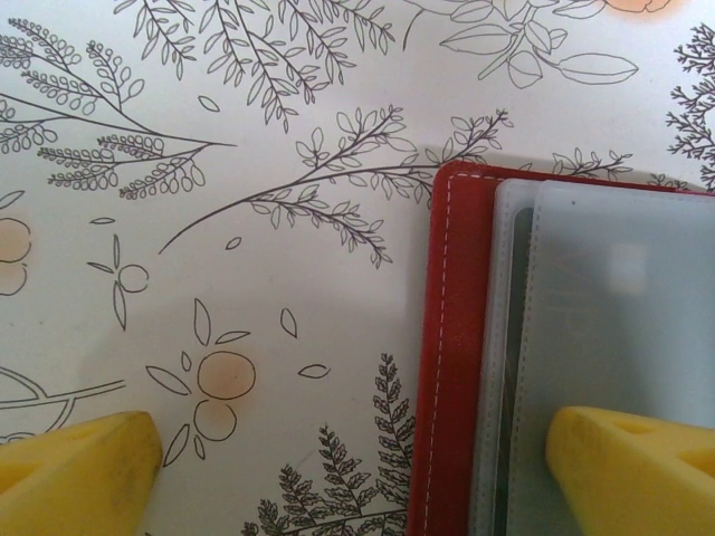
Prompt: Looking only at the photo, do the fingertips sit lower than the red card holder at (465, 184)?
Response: Yes

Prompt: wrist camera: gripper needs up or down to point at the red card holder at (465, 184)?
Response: Up

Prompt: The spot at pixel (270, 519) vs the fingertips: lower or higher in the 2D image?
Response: Lower

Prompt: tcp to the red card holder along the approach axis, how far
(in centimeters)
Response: Approximately 2.6 centimeters

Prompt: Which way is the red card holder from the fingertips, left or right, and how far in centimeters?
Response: 2.1 centimeters right

